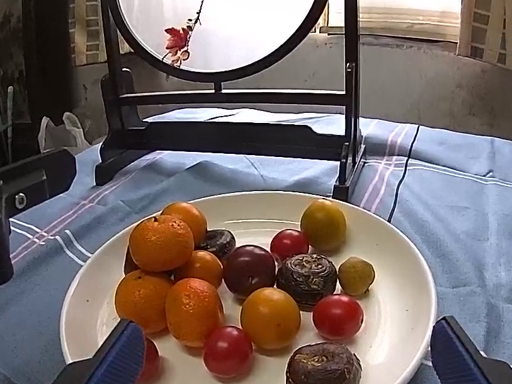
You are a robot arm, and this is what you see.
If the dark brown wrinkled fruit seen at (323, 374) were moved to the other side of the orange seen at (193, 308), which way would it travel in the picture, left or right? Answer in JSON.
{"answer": "left"}
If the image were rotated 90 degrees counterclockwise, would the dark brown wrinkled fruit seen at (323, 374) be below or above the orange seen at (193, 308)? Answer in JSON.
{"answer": "above"}
